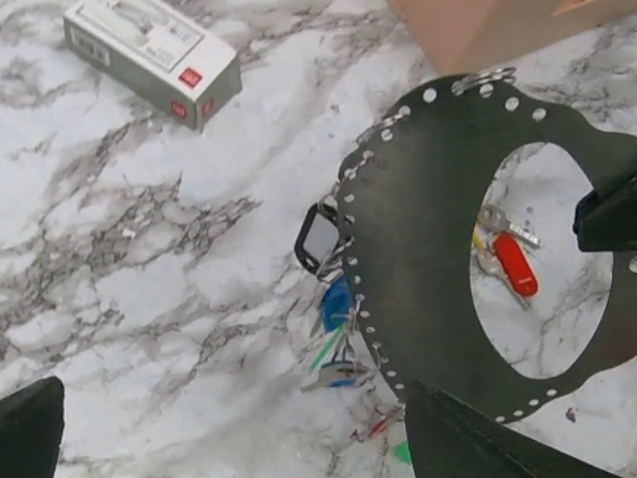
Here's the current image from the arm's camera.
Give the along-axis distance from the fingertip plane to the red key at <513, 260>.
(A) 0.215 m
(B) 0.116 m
A
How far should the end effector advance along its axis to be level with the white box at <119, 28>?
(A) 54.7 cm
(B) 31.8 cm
B
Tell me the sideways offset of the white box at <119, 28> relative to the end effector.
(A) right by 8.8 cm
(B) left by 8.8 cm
B
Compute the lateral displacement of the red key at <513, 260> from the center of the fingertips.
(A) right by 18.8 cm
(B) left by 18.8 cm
A
